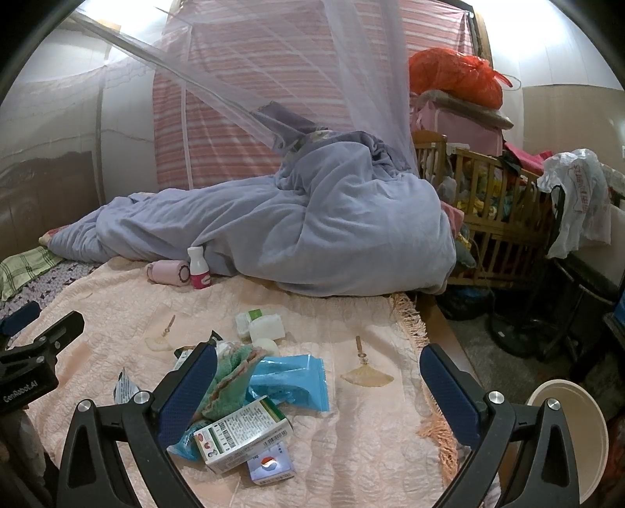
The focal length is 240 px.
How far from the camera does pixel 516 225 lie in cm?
84.7

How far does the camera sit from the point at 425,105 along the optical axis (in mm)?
910

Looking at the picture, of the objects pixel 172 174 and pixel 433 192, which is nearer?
pixel 433 192

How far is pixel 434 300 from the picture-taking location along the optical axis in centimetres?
48.8

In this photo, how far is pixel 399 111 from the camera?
1.480 ft

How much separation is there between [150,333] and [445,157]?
43.64 inches

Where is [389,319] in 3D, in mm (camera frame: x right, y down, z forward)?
(129, 74, 400)

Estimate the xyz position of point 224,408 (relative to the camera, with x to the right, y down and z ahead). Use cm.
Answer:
(-10.4, 15.0, 23.3)

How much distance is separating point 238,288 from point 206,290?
7.7 centimetres

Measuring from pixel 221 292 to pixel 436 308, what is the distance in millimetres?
473

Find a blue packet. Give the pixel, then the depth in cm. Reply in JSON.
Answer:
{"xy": [291, 379], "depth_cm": 28.7}

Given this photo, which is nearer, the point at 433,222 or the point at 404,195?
the point at 433,222

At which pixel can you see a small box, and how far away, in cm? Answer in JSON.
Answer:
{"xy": [242, 433], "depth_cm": 20.7}

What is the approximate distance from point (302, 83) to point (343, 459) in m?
0.71

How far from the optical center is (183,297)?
49.4 cm

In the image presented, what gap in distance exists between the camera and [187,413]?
72 mm

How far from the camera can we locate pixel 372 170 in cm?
51.1

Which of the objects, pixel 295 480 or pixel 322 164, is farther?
pixel 322 164

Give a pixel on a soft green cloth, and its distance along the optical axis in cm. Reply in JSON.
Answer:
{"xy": [230, 375], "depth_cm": 23.9}

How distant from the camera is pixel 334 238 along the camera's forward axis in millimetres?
399
